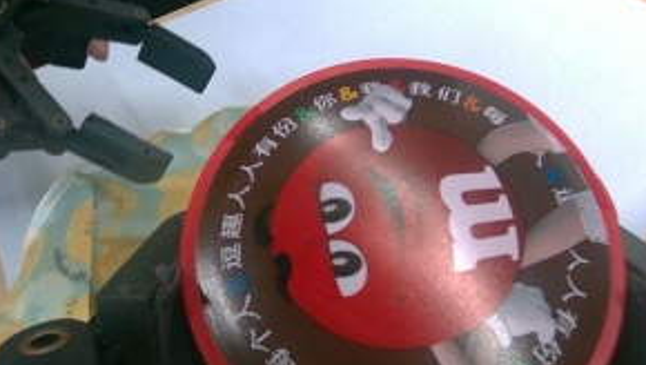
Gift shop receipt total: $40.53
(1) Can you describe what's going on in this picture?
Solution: A round, red-rimmed item showing a red cartoon candy character with a white letter m fills much of the view, with Chinese characters running around its brown border. Dark mechanical fingers reach in at the upper left, and a crinkled pale blue-green and yellow patterned material lies behind on a white surface.
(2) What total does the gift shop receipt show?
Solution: The receipt shows a total of $40.53.
(3) From this vantage point, how far off is pixel (497, 154), in m? Round it. Leave out the unit.
Solution: 0.08
(4) how far is it pixel (509, 321) to pixel (170, 250)
(Unit: m) Round it. Leave out the unit.
Solution: 0.05
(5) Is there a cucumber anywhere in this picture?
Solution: No, there is no cucumber in view.
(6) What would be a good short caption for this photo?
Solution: Red candy character beside robotic fingers
(7) camera to the round tin at (402, 261) distance pls
(Unit: m) Round it. Leave out the unit.
Solution: 0.07
(8) From this vantage point, how far off is pixel (263, 16), in m? Round it. Leave out the unit.
Solution: 0.42
